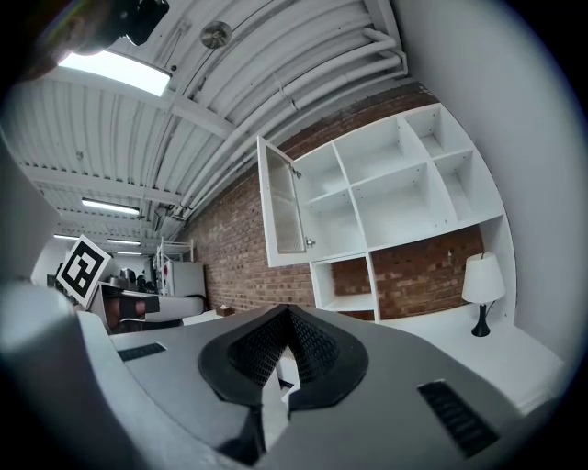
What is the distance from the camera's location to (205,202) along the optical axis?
2.224 metres

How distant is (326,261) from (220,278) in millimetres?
1645

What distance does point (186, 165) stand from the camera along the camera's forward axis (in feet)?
5.478

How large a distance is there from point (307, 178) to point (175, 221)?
10.595 feet

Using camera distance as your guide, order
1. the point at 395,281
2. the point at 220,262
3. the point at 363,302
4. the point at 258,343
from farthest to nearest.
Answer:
1. the point at 220,262
2. the point at 395,281
3. the point at 363,302
4. the point at 258,343

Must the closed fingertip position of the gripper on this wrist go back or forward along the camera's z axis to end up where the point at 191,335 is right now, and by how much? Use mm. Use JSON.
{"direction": "back", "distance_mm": 53}

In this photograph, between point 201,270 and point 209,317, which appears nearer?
point 209,317

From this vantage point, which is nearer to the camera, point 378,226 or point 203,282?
point 378,226

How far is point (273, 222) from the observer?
0.540 meters

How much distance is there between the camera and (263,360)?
0.236 ft

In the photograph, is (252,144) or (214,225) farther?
(214,225)

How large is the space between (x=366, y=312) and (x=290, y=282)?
0.615m

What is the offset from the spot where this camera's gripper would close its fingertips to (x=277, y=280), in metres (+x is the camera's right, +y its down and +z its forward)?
(-0.132, 0.349, 1.092)

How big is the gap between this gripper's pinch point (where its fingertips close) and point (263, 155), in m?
0.669

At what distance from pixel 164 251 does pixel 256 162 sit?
252.9 cm

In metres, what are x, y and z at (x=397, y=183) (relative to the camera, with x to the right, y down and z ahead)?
(0.550, -0.278, 0.609)

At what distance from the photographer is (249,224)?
58.40 inches

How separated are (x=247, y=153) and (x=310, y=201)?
47.77 inches

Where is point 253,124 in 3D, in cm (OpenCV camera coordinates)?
(-36.9, -101.5, 104.1)

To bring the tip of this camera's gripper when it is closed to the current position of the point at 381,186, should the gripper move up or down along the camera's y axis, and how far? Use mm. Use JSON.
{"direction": "up", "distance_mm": 312}

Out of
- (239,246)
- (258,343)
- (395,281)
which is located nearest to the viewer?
(258,343)

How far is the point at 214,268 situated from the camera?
186.6cm

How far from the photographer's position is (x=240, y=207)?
1.618m

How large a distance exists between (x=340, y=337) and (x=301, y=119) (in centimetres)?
152.6

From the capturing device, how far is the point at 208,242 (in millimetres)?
2056

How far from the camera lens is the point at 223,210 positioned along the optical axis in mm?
1856

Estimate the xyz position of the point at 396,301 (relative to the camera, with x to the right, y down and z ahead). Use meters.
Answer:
(0.626, 0.403, 0.684)
